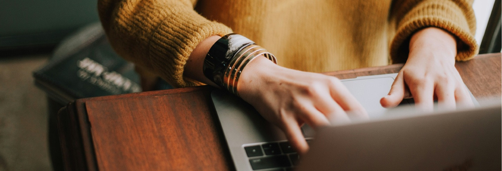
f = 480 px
Q: From the camera, how far is the gold bangle @ x=245, y=63 (centimetres)? A rough figure will do.
A: 52 centimeters
Q: depth of pixel x=204, y=59 relative to pixel x=370, y=133, how much more
Measure in centimetres. A rough figure will do.
A: 18 centimeters
Q: Does the camera see pixel x=284, y=42 from a shorter distance than pixel x=210, y=128?
A: no
